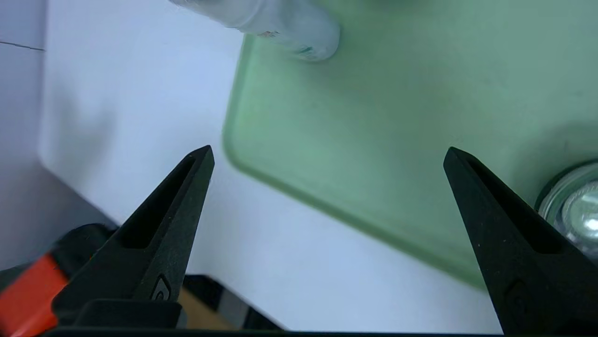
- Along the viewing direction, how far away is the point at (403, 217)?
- 24.9 cm
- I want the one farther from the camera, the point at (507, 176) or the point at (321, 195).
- the point at (321, 195)
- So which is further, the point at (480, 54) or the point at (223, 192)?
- the point at (223, 192)
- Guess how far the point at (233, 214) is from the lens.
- 33.3 cm
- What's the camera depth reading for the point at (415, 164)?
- 24.2 cm
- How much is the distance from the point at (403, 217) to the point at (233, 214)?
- 17.9 cm
